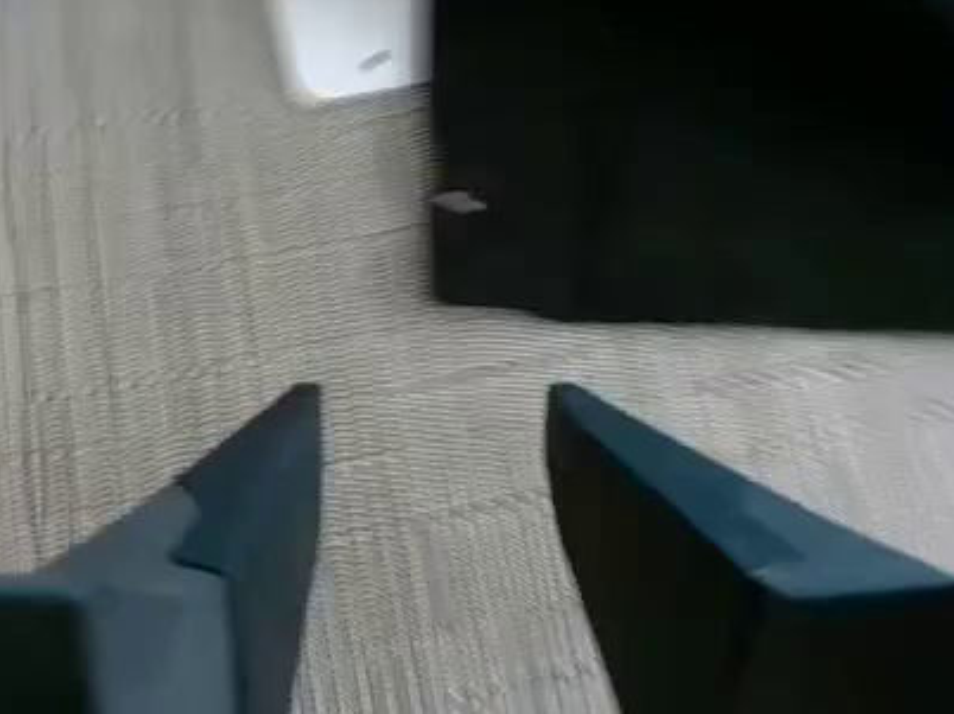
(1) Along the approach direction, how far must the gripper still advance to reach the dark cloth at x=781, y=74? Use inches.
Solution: 3.0 inches
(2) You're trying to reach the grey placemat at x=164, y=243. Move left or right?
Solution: left
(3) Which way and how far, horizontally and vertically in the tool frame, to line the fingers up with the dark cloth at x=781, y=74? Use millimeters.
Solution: 79 millimeters right, 41 millimeters up
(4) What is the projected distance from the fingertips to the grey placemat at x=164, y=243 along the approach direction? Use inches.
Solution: 2.1 inches
